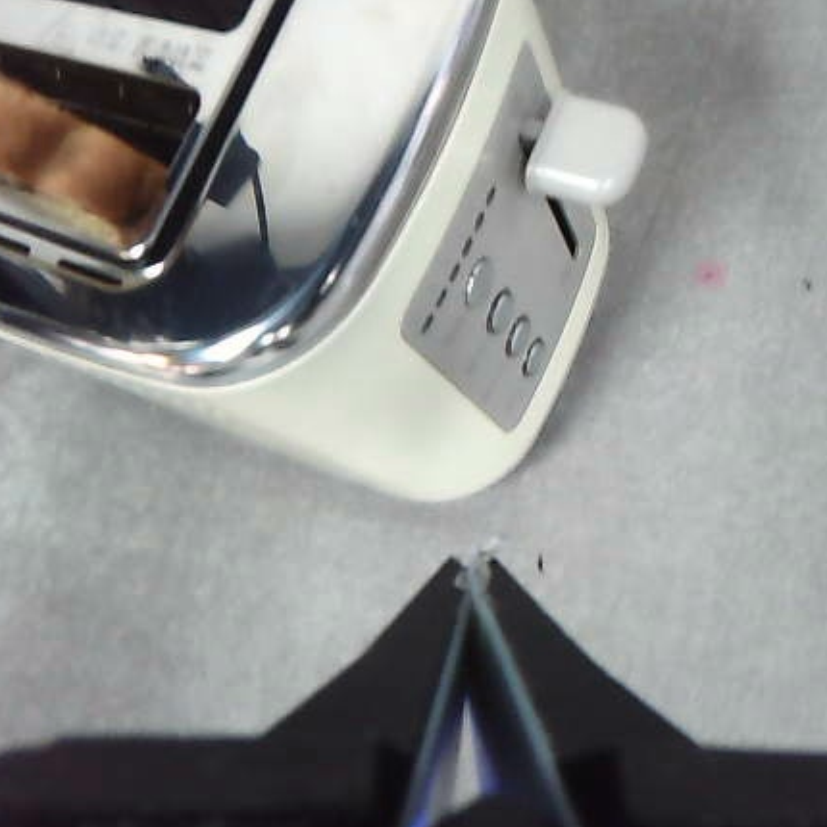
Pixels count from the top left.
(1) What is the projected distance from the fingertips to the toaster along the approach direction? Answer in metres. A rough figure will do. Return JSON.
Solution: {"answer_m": 0.09}
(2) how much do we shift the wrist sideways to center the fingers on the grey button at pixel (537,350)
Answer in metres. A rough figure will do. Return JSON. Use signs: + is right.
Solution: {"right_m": 0.02}
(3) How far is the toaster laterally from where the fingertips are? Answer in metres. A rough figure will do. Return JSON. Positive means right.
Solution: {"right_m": -0.04}
